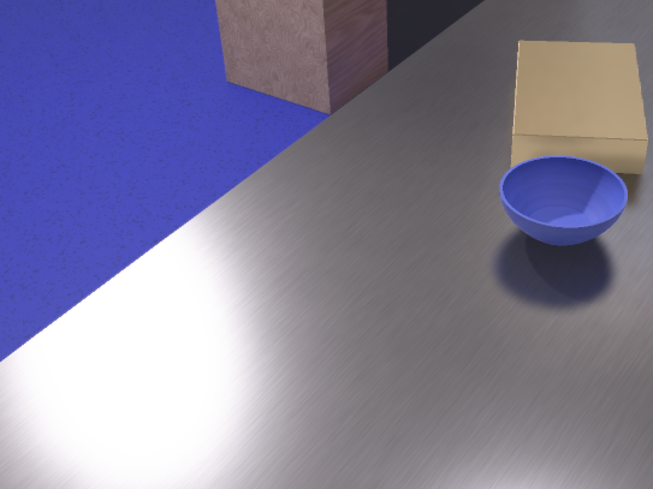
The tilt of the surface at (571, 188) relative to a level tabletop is 50 degrees.
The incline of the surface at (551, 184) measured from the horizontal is 52 degrees.
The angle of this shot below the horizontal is 38 degrees.
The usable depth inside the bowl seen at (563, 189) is 3.4 centimetres.
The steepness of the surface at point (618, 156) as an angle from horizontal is 90 degrees.
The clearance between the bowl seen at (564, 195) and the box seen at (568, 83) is 4.0 centimetres.
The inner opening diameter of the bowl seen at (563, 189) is 9.5 centimetres.
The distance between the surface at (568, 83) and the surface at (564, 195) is 15.3 centimetres.
